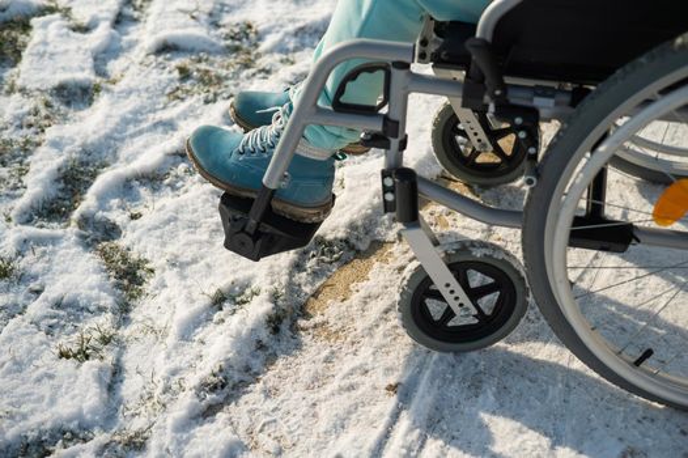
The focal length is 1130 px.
Between the point at 198,107 and the white shoelace at 266,132, the one closer to the camera is the white shoelace at 266,132.
Between the metal frame tube at 315,90 and the teal hiking boot at 254,161, the one closer to the camera is the metal frame tube.
From the lens, the front caster wheel at 481,289 is about 1.74 m away.
The distance between the lens and the black rubber tire at 463,257 is 1.68 m.
Taking depth into account, the teal hiking boot at 254,161 and the black rubber tire at 463,257 are 0.38 m apart.
